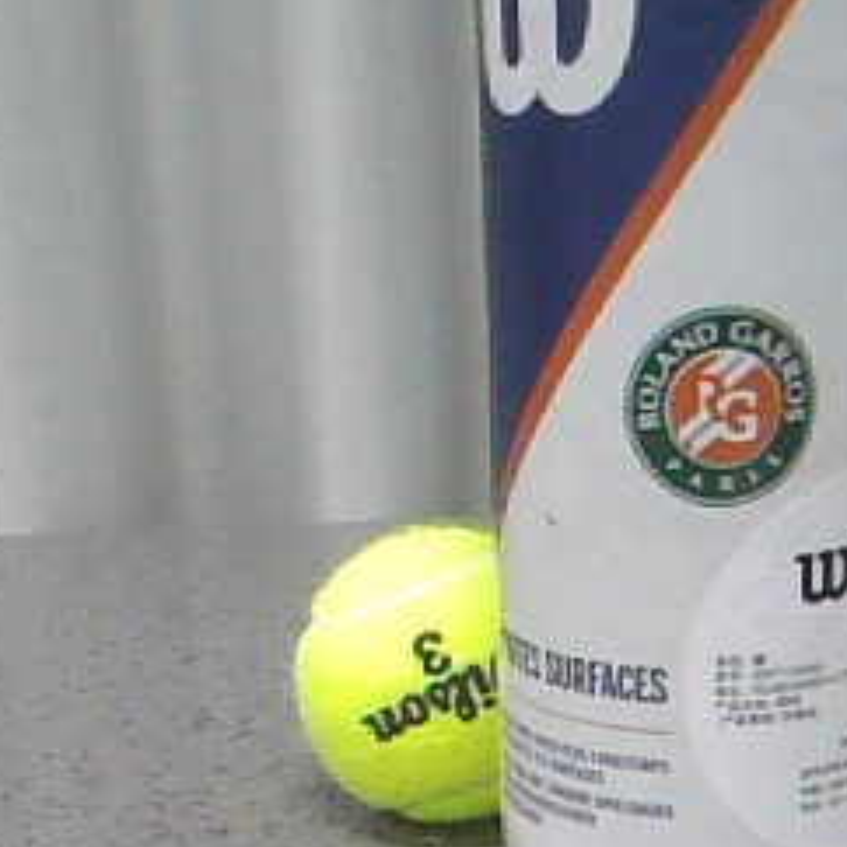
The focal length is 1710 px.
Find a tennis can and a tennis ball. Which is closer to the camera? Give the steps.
Tennis can: pixel (726, 442), depth ≈ 26.4 cm
Tennis ball: pixel (404, 673), depth ≈ 36.9 cm
Depths: 26.4 < 36.9
Answer: tennis can
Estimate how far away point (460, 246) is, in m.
0.658
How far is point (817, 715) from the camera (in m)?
0.280
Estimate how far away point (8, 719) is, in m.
0.483
